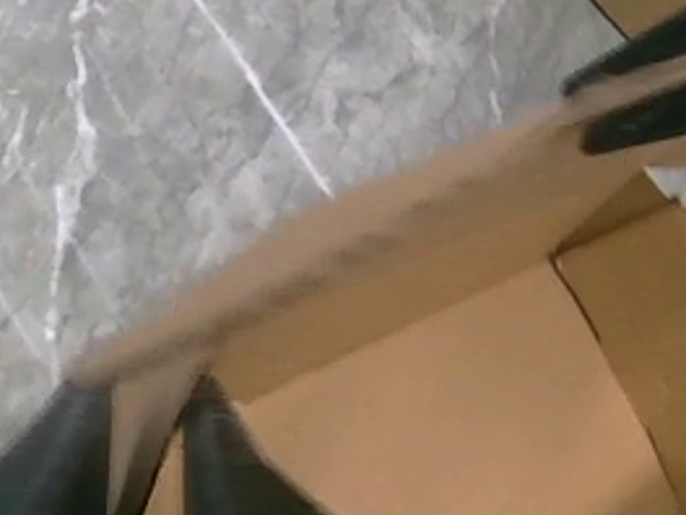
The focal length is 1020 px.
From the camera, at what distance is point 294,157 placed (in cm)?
30.9

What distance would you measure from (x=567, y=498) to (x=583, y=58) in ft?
0.548

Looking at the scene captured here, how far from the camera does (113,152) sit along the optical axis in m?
0.280

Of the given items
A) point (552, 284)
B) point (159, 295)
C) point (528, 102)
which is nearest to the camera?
point (159, 295)

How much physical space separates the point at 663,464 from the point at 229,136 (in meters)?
0.168

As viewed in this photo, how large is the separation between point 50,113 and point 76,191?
0.080 ft

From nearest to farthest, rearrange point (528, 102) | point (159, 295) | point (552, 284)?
1. point (159, 295)
2. point (552, 284)
3. point (528, 102)

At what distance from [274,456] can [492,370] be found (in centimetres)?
21.1

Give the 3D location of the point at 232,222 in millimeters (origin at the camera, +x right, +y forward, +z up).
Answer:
(-32, 290, 10)

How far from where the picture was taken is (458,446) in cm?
29.6

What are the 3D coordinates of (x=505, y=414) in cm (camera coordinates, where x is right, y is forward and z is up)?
(4.7, 30.8, -4.6)

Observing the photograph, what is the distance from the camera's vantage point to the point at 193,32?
0.309m

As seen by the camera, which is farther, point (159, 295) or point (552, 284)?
point (552, 284)

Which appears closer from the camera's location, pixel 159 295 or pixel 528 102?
pixel 159 295

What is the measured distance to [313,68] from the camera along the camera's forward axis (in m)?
0.327

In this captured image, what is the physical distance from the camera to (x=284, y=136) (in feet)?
1.019

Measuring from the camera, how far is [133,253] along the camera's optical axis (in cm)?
27.0

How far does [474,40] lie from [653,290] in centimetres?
10.9

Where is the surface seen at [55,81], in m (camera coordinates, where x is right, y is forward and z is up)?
(-0.081, 0.279, 0.049)

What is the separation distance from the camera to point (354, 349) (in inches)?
11.43

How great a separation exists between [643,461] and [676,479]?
1.2 centimetres

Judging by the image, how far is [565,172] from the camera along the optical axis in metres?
0.176
